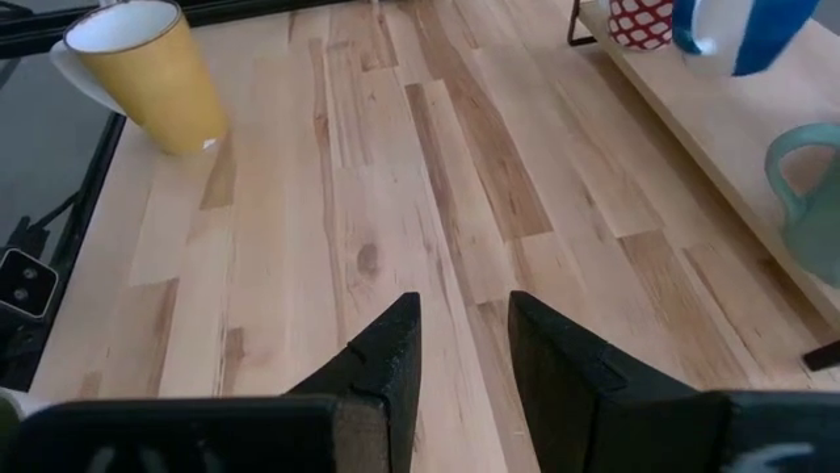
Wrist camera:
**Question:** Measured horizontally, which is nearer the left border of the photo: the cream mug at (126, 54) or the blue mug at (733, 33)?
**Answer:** the cream mug

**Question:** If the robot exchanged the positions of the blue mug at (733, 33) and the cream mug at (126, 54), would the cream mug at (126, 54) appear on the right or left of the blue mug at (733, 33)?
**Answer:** right

